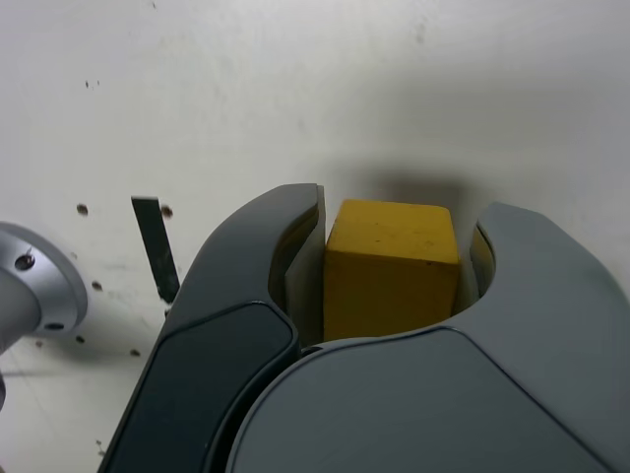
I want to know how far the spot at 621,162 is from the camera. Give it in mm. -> 193 millimeters.
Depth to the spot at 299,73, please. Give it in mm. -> About 199 millimeters.
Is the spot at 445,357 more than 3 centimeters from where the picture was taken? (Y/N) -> Y
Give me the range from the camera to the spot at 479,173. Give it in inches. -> 8.2 inches.
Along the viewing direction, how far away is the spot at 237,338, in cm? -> 7.1 centimeters.
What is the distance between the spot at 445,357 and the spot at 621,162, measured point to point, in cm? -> Looks like 19.7 centimeters.
